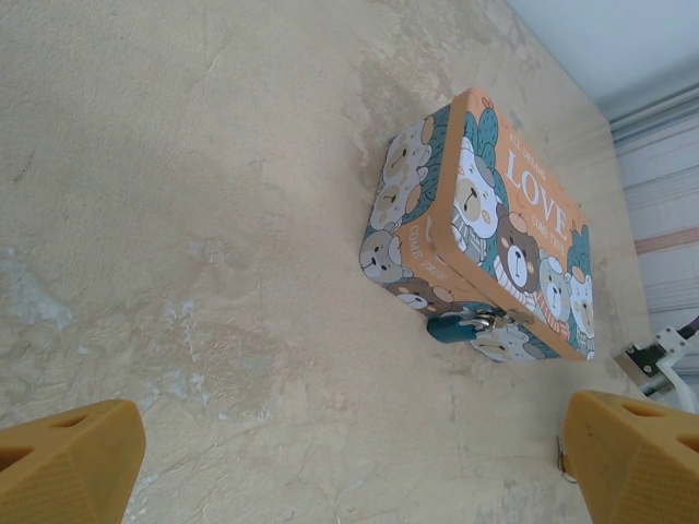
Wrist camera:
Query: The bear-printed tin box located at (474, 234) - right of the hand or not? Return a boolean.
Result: true
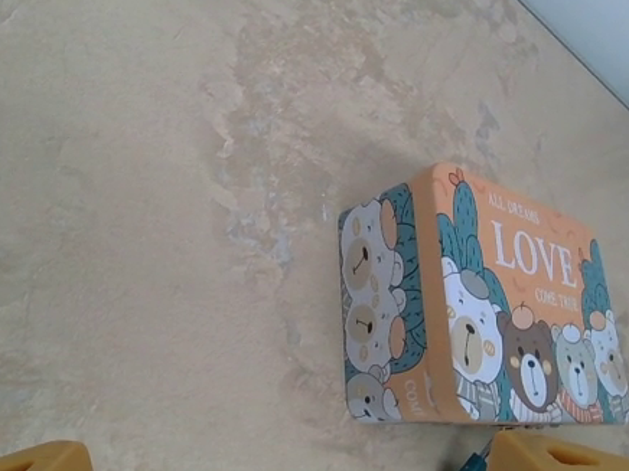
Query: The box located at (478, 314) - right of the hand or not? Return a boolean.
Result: true
